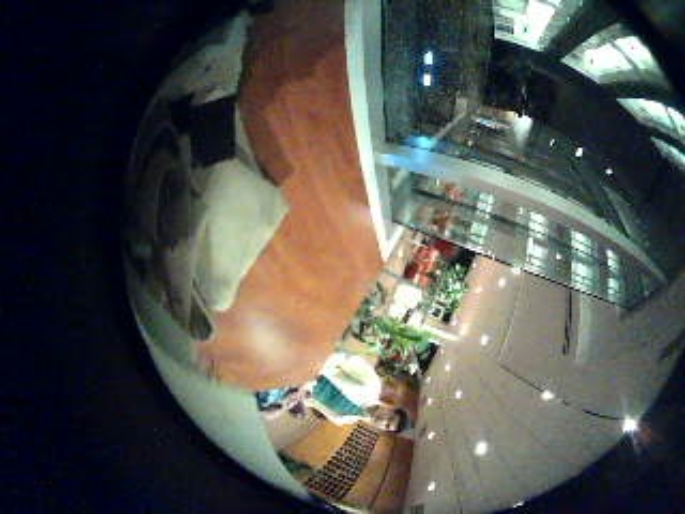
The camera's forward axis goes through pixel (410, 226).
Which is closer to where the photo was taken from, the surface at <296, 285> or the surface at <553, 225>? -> The surface at <296, 285>.
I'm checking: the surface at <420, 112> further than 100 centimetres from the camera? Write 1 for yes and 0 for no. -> 0
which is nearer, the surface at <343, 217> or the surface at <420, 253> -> The surface at <343, 217>.
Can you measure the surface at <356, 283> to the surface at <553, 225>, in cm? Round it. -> About 106 centimetres.
